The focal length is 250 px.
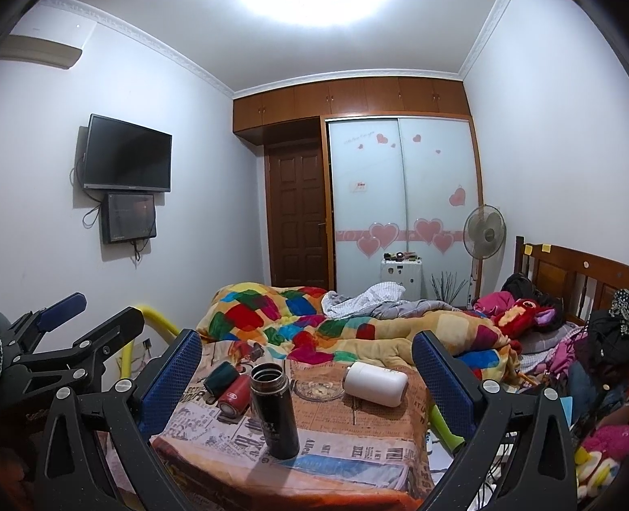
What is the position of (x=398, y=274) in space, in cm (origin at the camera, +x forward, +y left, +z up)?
(202.4, -70.7, -15.3)

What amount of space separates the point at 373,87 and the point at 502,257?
2037 mm

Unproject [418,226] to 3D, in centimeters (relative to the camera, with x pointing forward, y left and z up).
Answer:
(225.9, -100.0, 28.4)

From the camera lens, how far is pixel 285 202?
3.202 m

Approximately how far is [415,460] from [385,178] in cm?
231.1

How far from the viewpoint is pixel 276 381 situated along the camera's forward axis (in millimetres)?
332

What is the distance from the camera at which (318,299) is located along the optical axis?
1388 mm

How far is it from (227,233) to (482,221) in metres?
2.392

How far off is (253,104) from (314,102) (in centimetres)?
72.3

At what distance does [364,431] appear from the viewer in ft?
1.371

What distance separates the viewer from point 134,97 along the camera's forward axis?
3.695 feet

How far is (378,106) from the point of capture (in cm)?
214.2

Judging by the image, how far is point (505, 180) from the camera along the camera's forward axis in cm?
153.4

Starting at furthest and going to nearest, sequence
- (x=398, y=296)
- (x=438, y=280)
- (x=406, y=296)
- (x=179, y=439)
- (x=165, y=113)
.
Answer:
(x=438, y=280) > (x=406, y=296) > (x=165, y=113) > (x=398, y=296) > (x=179, y=439)

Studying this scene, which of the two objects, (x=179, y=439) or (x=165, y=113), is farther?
(x=165, y=113)

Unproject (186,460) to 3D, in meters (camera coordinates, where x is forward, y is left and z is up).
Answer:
(0.323, 0.253, -0.411)

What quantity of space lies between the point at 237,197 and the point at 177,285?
134.0 centimetres

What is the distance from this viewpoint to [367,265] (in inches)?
95.97

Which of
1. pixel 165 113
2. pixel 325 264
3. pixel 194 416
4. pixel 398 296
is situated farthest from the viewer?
pixel 325 264

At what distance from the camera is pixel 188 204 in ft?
6.167

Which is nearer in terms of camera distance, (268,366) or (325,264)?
(268,366)

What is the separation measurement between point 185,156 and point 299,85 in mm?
1465
